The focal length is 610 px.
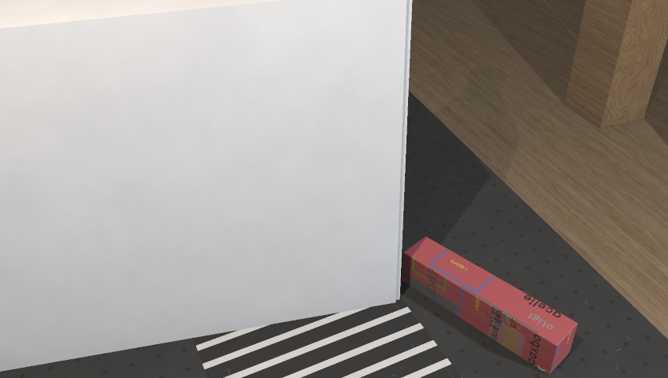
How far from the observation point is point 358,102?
50.9cm

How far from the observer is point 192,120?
48.8 centimetres

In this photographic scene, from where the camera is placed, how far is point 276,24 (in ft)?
1.499

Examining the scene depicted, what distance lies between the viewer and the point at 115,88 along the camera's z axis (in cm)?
46.0

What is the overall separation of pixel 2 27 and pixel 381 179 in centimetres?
32.2

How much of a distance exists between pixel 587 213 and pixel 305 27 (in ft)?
5.913

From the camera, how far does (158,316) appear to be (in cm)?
60.2

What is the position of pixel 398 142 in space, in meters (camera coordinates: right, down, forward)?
(0.058, -0.042, 0.540)

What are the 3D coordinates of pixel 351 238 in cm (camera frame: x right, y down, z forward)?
(1.7, 4.8, 59.3)

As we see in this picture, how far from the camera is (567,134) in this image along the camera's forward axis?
96.23 inches

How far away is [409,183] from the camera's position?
83.8 cm

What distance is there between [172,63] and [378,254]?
0.278 meters

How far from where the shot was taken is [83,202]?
0.511 metres

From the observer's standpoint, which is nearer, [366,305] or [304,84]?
[304,84]

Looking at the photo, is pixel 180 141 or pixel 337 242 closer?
pixel 180 141

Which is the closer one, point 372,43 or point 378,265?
point 372,43

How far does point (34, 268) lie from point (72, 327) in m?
0.081
